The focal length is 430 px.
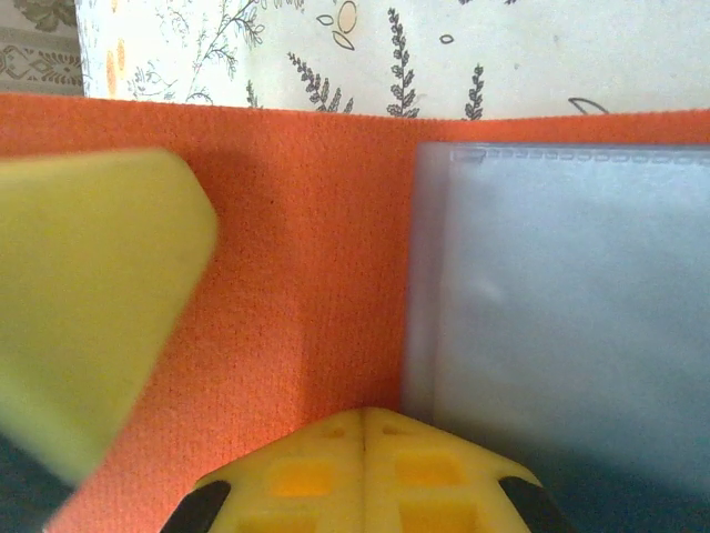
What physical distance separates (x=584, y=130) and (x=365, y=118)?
35 millimetres

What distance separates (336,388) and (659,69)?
0.238ft

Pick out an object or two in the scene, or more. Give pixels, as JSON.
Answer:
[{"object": "clear pocket", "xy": [566, 322]}]

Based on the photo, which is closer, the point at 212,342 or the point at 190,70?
the point at 212,342

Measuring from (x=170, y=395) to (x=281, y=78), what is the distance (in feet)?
0.32

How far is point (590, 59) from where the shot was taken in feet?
0.20

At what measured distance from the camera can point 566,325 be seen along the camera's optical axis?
0.06 metres

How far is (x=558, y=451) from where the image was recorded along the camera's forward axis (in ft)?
0.22

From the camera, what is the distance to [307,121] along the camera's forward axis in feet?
0.23

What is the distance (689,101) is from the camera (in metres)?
0.05

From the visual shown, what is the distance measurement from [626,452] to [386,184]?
0.06 m

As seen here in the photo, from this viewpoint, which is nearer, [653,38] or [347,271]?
[653,38]

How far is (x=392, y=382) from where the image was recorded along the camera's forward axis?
90mm

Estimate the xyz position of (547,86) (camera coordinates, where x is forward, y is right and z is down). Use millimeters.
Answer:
(68, 30, -28)

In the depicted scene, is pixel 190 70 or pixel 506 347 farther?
pixel 190 70

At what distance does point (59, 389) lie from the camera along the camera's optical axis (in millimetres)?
45

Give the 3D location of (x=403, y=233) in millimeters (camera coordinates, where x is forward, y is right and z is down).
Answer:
(83, 9, -6)

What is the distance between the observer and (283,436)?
0.253 feet
